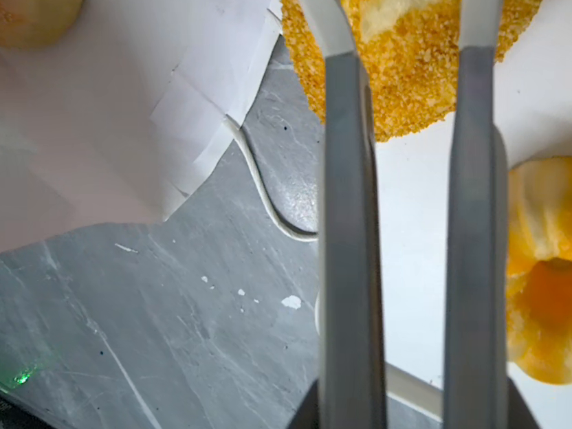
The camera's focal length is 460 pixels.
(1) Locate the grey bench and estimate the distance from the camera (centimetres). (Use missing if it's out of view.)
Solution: (148, 344), 38.8 cm
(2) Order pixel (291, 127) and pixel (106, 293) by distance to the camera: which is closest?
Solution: Pixel (291, 127)
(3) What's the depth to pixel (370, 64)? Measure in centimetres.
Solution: 16.4 cm
